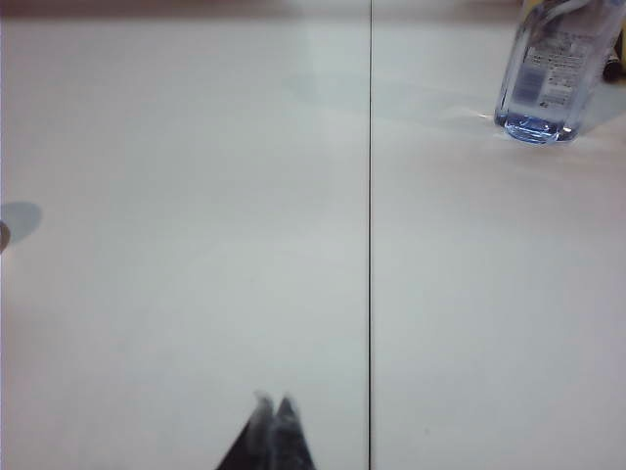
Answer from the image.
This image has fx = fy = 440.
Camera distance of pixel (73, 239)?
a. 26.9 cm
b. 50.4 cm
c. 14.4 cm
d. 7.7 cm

a

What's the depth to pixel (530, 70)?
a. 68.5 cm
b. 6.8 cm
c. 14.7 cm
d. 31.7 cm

d

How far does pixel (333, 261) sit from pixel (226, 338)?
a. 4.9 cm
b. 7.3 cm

b

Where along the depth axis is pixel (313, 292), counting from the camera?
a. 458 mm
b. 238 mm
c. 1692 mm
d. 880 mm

b

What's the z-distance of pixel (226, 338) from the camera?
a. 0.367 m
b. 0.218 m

b

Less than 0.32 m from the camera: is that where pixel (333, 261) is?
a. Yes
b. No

a

